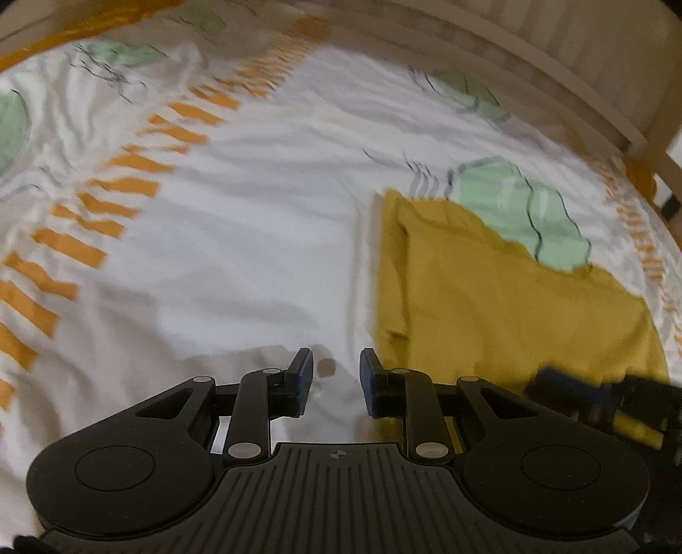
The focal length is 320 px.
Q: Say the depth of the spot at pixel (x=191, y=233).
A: Approximately 8.2 in.
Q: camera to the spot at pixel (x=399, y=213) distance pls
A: Roughly 10.3 in.
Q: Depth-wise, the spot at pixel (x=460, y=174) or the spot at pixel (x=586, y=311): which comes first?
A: The spot at pixel (x=586, y=311), by the look of it.
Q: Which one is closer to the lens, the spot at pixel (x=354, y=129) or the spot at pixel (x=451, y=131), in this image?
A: The spot at pixel (x=354, y=129) is nearer.
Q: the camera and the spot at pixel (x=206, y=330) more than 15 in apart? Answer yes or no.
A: no
